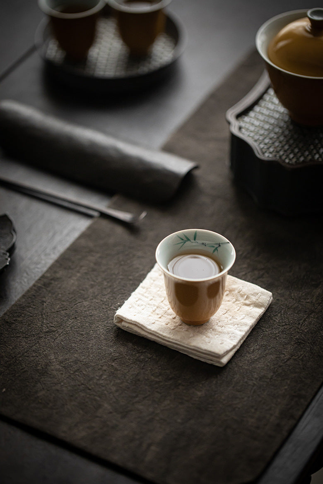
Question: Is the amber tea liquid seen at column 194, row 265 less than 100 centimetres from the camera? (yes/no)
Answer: Yes

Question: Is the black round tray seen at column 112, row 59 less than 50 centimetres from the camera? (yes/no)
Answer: No

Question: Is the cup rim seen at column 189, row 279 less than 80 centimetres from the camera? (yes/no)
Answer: Yes

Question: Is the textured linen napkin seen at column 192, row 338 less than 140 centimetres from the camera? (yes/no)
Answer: Yes

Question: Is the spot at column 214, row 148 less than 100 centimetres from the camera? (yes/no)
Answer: Yes

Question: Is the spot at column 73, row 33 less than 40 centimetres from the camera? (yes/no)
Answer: No

